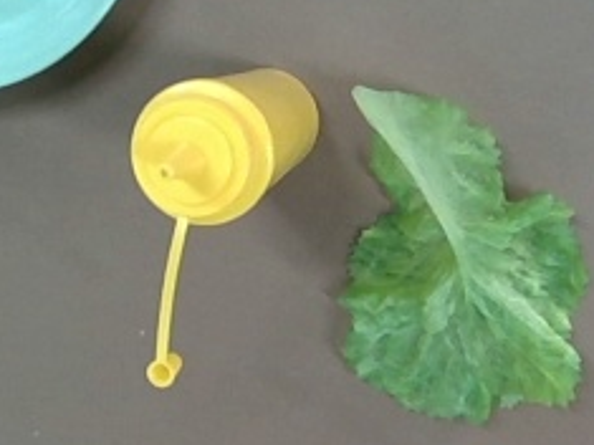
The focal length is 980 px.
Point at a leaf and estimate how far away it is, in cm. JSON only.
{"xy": [461, 297], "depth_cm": 44.8}
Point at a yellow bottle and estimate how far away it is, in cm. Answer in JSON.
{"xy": [213, 137], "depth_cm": 30.7}
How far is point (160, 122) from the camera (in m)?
0.310
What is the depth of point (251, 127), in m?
0.316
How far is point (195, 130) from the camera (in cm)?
30.7
